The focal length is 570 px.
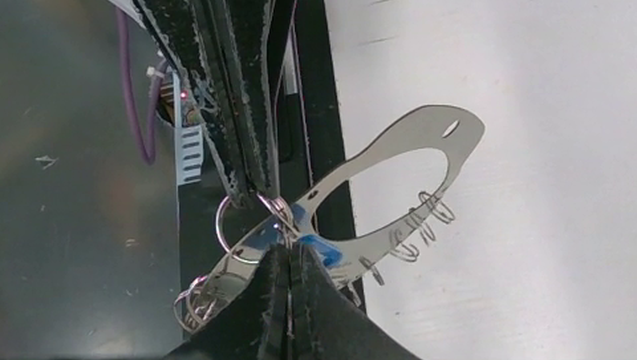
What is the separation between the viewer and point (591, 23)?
490 millimetres

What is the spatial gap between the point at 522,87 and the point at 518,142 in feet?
0.163

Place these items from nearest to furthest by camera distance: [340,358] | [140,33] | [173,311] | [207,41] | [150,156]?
[340,358]
[207,41]
[173,311]
[150,156]
[140,33]

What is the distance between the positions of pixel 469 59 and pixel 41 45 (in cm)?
46.4

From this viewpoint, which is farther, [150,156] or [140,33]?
[140,33]

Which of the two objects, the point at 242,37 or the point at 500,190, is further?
the point at 500,190

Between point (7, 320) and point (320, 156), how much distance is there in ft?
1.140

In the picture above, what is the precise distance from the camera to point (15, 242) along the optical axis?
569mm

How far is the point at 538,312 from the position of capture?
43.6 cm

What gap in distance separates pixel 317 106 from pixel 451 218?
15.9 cm

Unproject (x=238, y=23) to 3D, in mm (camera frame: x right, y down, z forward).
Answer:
(-19, -36, 131)

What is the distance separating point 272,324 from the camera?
0.299 feet

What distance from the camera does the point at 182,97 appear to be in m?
0.569

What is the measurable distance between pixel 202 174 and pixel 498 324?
289 millimetres

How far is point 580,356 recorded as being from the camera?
42.1 cm

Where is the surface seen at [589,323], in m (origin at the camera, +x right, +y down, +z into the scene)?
(0.199, 0.105, 0.426)

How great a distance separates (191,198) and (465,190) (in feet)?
0.807

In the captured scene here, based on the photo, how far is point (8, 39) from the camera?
64.9cm

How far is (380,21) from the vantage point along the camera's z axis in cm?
53.9

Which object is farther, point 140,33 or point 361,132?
point 140,33

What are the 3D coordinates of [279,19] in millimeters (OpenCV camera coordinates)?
(-12, -49, 175)

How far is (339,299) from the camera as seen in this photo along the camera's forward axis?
10.3 cm

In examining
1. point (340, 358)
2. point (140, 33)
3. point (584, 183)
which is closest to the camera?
point (340, 358)
